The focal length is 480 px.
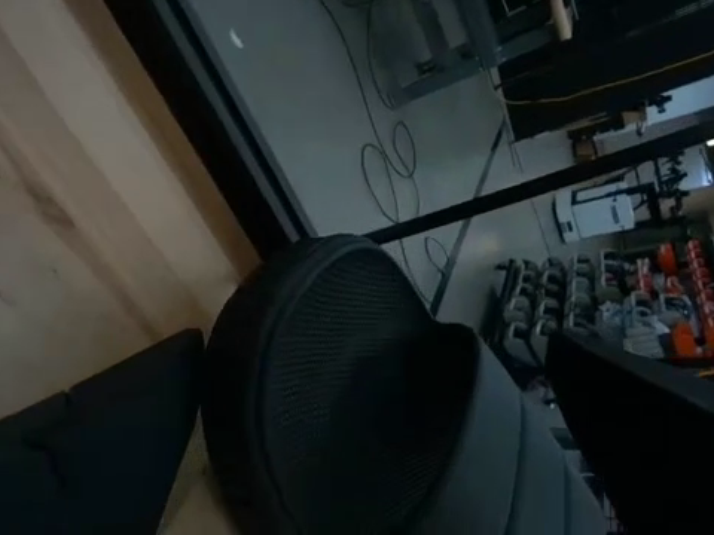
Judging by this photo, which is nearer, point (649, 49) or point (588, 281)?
point (588, 281)

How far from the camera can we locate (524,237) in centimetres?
434.2

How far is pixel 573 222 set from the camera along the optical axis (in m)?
5.19

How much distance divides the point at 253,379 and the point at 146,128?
0.12 metres

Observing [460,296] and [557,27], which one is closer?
[557,27]

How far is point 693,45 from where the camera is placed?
12.055 ft

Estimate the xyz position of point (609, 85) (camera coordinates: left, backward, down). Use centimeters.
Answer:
(-205.4, -402.5, -148.9)

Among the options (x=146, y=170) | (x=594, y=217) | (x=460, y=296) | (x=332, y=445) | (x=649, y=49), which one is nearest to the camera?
(x=332, y=445)

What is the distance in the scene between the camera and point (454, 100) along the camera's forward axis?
3.50 meters

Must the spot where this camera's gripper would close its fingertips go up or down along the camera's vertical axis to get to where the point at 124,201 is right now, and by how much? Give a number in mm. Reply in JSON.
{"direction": "up", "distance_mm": 43}

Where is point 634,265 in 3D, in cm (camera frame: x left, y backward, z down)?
(-162.9, -290.2, -1.2)

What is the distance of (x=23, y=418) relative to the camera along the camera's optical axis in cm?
6.3

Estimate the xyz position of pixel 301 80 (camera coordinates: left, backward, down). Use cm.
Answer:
(23.1, -196.6, -76.4)

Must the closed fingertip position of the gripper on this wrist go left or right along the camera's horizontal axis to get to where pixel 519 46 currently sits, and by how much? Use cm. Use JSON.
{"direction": "right", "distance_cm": 76.5}

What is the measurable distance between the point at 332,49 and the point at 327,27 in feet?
0.36

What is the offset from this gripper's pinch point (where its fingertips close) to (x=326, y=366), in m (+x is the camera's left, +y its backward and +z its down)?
(0.013, -0.019, 0.006)

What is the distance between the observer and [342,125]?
215.4 centimetres

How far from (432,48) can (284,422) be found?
2.81 metres

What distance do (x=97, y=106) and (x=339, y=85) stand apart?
7.175ft

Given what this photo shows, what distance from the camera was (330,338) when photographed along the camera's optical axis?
13.0 cm

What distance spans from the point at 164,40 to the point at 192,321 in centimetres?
10.6

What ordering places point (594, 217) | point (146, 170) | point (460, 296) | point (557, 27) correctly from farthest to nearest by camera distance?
point (594, 217)
point (460, 296)
point (557, 27)
point (146, 170)

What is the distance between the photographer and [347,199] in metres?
2.06

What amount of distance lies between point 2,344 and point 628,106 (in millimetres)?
4879

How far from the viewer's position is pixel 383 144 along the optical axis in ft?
7.95

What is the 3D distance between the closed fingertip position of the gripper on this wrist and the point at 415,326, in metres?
0.05

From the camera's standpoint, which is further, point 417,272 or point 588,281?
point 588,281
